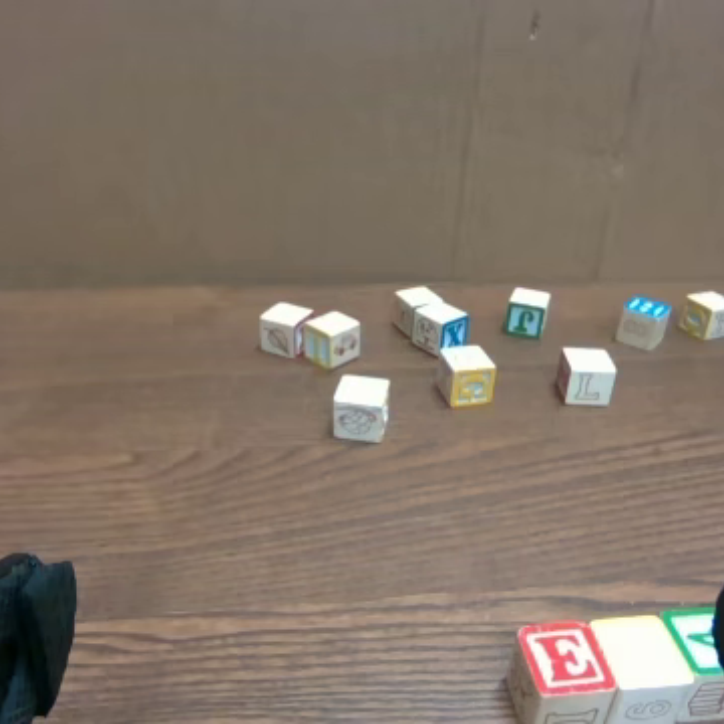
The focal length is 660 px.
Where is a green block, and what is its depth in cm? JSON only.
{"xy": [690, 622], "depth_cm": 26.0}
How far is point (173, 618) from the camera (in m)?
0.29
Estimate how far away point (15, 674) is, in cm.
8.5
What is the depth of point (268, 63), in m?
0.53
